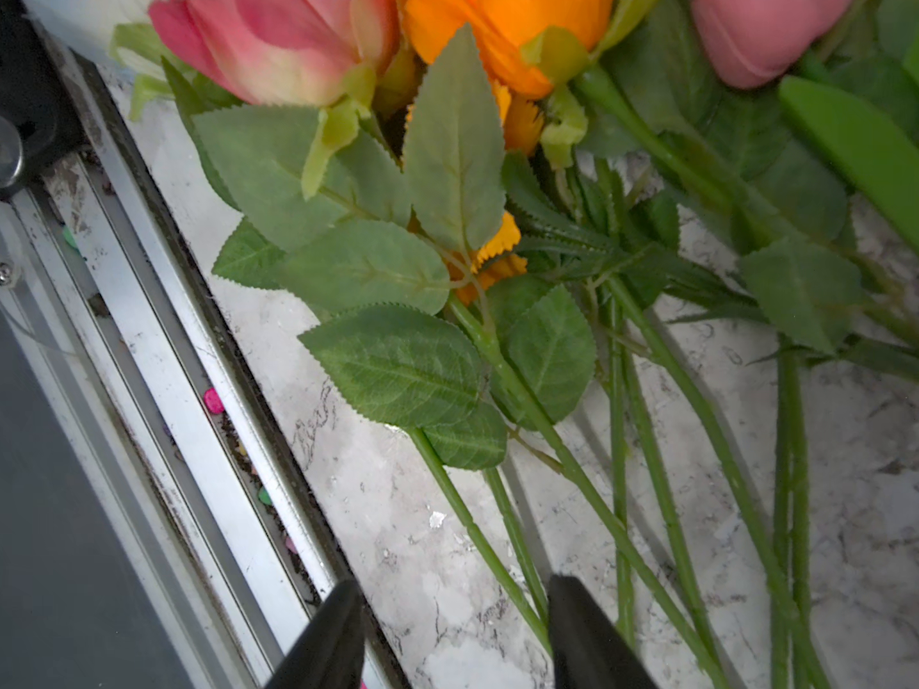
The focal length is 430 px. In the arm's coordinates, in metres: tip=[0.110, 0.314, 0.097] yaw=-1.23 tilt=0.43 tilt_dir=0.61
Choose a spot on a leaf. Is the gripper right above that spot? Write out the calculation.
Leaf: pixel (401, 363)
Where the gripper would land: (474, 475)
Offset right in the picture ≈ -0.022 m
Offset up in the picture ≈ 0.048 m
Picture right, in the arm's axes = (cos(yaw), sin(yaw)) = (cos(-1.23), sin(-1.23)) = (0.334, -0.942)
Picture up, in the arm's axes = (-sin(yaw), cos(yaw)) = (0.942, 0.334)
Move = offset right × picture right + offset up × picture up = -0.022 × (0.334, -0.942) + 0.048 × (0.942, 0.334) = (0.038, 0.037) m
Target = tip + move = (0.110, 0.314) + (0.038, 0.037) = (0.148, 0.351) m
Distance to move = √(0.038² + 0.037²) = 0.053 m
Lined up (within 0.02 m)? 0.053 ≥ 0.02, so no
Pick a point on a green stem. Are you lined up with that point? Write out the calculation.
Green stem: pixel (427, 451)
Where the gripper would land: (474, 475)
Offset right in the picture ≈ -0.016 m
Offset up in the picture ≈ 0.016 m
Picture right, in the arm's axes = (cos(yaw), sin(yaw)) = (cos(-1.23), sin(-1.23)) = (0.334, -0.942)
Picture up, in the arm's axes = (-sin(yaw), cos(yaw)) = (0.942, 0.334)
Move = offset right × picture right + offset up × picture up = -0.016 × (0.334, -0.942) + 0.016 × (0.942, 0.334) = (0.010, 0.020) m
Target = tip + move = (0.110, 0.314) + (0.010, 0.020) = (0.120, 0.334) m
Distance to move = √(0.010² + 0.020²) = 0.022 m
Lined up (within 0.02 m)? 0.022 ≥ 0.02, so no
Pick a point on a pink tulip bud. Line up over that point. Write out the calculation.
Pink tulip bud: pixel (278, 38)
Where the gripper would land: (474, 475)
Offset right in the picture ≈ -0.045 m
Offset up in the picture ≈ 0.124 m
Picture right, in the arm's axes = (cos(yaw), sin(yaw)) = (cos(-1.23), sin(-1.23)) = (0.334, -0.942)
Picture up, in the arm's axes = (-sin(yaw), cos(yaw)) = (0.942, 0.334)
Move = offset right × picture right + offset up × picture up = -0.045 × (0.334, -0.942) + 0.124 × (0.942, 0.334) = (0.102, 0.084) m
Target = tip + move = (0.110, 0.314) + (0.102, 0.084) = (0.212, 0.398) m
Distance to move = √(0.102² + 0.084²) = 0.132 m
Lined up before the move (within 0.02 m)? 0.132 ≥ 0.02, so no
